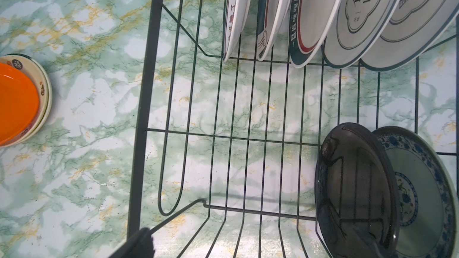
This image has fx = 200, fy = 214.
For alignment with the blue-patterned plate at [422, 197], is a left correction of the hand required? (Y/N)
N
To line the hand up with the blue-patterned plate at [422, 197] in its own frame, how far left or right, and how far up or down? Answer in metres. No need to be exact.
right 0.17 metres, then down 0.06 metres
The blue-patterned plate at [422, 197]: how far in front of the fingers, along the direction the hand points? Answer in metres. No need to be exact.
0.08 metres
